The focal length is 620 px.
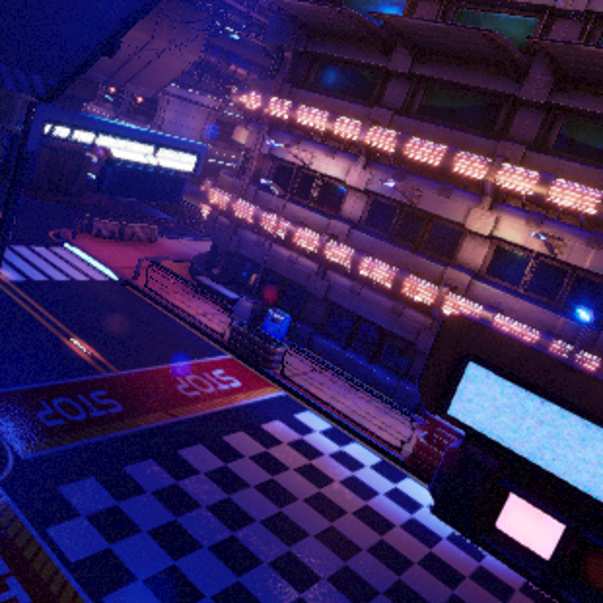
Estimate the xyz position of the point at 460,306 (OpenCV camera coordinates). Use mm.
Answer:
(5157, 18, 22507)

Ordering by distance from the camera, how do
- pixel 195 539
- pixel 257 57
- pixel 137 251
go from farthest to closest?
pixel 257 57 → pixel 137 251 → pixel 195 539

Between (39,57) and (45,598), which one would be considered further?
(39,57)

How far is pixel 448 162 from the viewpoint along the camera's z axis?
22.3 metres

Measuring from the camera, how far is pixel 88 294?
23656 millimetres

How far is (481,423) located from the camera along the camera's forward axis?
18.3 feet

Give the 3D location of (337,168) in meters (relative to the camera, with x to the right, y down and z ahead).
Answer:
(1.32, -5.54, 25.58)

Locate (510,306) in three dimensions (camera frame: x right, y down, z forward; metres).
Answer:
(6.77, 0.00, 22.51)

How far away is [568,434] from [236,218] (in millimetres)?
23693

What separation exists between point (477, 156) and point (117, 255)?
16787mm

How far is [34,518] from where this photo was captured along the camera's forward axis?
1184cm

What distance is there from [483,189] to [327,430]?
386 inches

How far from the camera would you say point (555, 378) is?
5239 mm

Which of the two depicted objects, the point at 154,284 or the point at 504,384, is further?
the point at 154,284

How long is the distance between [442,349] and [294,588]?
9343mm

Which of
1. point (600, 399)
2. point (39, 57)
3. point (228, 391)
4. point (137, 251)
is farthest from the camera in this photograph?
point (137, 251)

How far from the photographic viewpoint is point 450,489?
570 cm

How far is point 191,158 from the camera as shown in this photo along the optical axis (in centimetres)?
1546

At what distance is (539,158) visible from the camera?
857 inches

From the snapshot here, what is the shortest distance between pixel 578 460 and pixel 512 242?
1812cm

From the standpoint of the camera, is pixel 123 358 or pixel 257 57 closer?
pixel 123 358

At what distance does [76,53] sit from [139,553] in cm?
1022

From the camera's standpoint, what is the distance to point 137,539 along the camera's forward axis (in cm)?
1255
